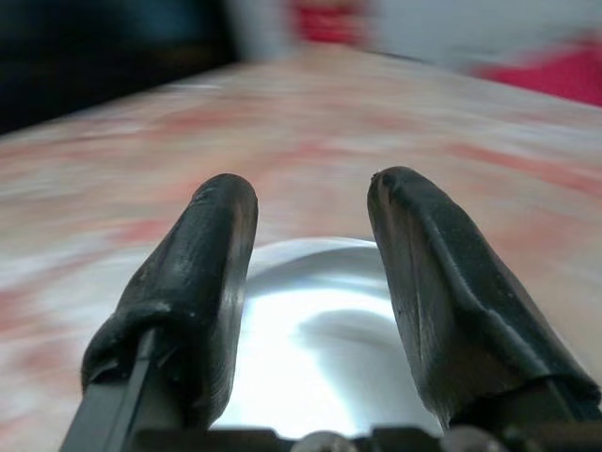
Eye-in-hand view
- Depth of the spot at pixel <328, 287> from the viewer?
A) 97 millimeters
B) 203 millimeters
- B
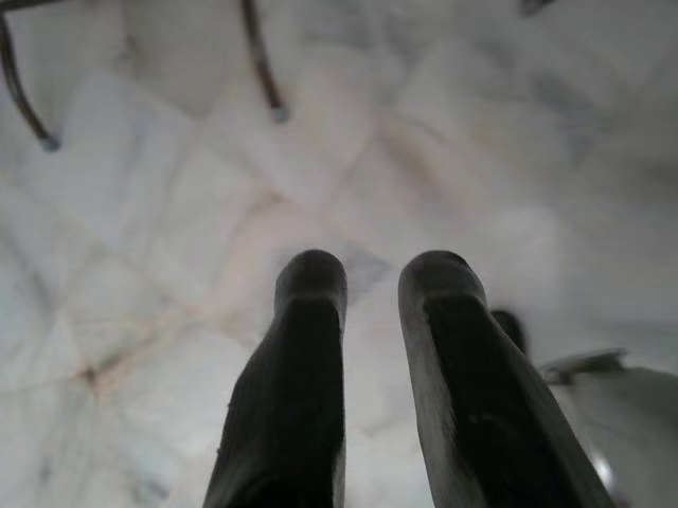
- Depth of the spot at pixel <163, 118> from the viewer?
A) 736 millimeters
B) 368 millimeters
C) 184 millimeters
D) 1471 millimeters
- A
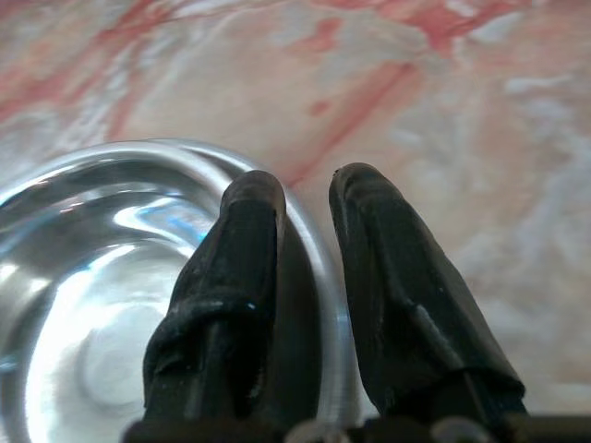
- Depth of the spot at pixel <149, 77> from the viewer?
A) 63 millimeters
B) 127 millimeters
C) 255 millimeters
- C
